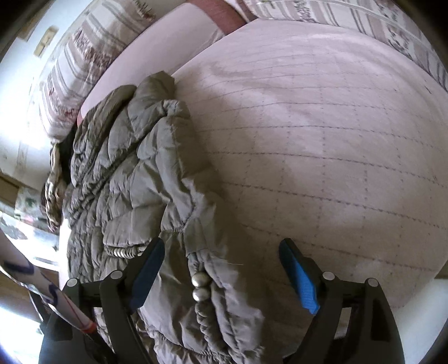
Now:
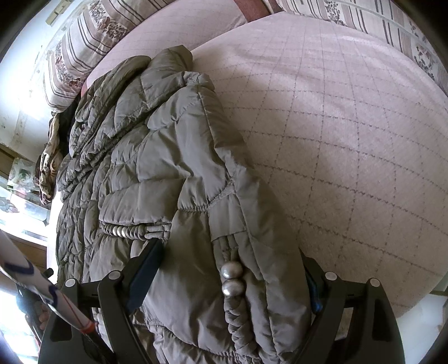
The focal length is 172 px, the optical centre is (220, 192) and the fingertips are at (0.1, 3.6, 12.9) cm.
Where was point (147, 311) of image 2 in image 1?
[145, 319]
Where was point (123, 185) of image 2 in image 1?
[120, 212]
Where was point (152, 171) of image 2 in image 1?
[141, 199]
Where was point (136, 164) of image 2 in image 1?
[130, 193]
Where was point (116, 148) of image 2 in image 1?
[112, 177]
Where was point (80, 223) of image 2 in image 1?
[87, 247]
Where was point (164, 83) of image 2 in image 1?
[147, 114]
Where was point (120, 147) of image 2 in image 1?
[116, 177]
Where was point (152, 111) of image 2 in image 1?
[140, 141]
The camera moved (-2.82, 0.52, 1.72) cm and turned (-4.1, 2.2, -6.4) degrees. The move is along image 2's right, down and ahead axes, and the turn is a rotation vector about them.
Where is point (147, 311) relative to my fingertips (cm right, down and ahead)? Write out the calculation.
Same point in image 1: (145, 319)
Lens distortion: too large to triangulate
Depth ≈ 10.8 cm
Right of the camera ≈ -6.0 cm
Down from the camera ≈ 9.9 cm
Offset = (right, down, depth) - fingertips = (-6.0, 9.9, 10.8) - (0.1, 3.6, 12.9) = (-6.1, 6.3, -2.1) cm
Would the fingertips close on that exact spot? no
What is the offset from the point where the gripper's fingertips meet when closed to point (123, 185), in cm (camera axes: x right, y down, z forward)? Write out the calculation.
Same point in image 1: (120, 212)
Lens distortion: too large to triangulate
Depth ≈ 18.6 cm
Right of the camera ≈ -11.9 cm
Down from the camera ≈ -0.9 cm
Offset = (right, down, depth) - fingertips = (-11.9, -0.9, 18.6) - (0.1, 3.6, 12.9) = (-12.0, -4.5, 5.7) cm
Would the fingertips close on that exact spot? no
